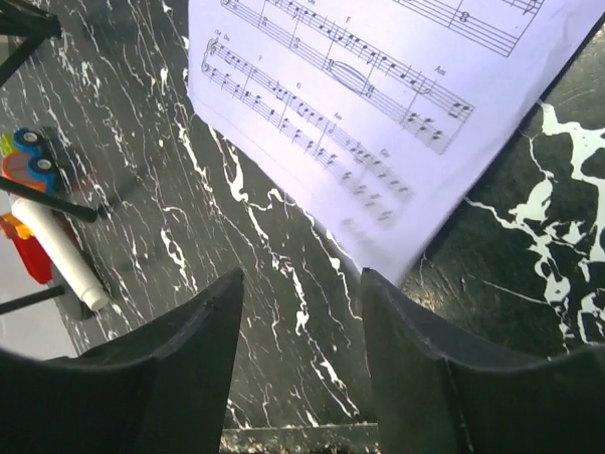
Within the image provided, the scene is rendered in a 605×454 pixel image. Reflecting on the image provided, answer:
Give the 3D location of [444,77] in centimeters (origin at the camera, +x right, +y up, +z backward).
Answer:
(5.9, 6.2, -16.2)

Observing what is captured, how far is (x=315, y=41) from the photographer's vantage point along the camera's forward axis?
7.91 inches

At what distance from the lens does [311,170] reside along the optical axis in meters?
0.226

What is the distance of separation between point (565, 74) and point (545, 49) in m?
0.011

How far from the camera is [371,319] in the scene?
129mm

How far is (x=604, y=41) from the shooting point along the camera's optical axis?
0.412ft

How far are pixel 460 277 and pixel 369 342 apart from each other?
2.79 inches

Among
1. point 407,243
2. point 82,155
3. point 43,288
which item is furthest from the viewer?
point 43,288

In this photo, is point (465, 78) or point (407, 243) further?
point (407, 243)

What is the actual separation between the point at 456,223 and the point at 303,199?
9.3 cm

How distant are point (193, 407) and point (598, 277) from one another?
0.147m

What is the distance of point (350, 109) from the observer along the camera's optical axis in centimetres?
19.8

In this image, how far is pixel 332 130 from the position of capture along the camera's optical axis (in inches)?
8.19

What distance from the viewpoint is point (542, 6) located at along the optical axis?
134 mm

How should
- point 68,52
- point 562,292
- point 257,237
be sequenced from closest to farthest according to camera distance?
point 562,292 → point 257,237 → point 68,52

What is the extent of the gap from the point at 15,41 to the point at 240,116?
45.8 centimetres

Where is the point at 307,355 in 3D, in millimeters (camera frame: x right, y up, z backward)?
(3, -89, -275)

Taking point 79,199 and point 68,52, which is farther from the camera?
point 79,199

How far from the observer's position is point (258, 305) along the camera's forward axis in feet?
0.977

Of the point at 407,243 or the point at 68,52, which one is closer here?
the point at 407,243

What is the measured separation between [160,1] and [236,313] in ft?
0.824

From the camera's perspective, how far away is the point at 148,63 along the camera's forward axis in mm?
312

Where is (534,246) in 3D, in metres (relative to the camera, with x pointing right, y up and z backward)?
(0.093, -0.008, -0.156)
